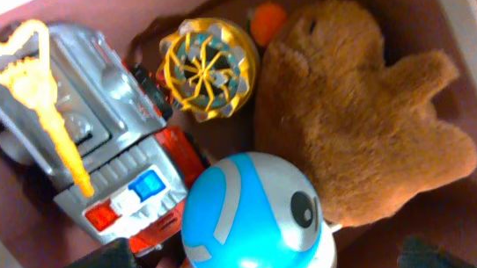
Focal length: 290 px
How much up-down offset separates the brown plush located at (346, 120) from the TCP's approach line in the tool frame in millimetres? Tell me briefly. A correction of 27 mm up.
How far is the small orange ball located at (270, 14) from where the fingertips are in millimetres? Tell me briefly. Around 131 mm, I'd say.
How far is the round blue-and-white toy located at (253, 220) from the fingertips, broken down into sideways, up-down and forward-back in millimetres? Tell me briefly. Looks like 6 mm left, 4 mm up and 11 mm forward.
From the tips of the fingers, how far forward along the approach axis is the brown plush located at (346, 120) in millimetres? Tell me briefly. Around 52 mm forward.
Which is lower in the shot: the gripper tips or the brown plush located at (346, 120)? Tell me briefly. In the shot, the gripper tips appear lower than the brown plush located at (346, 120).
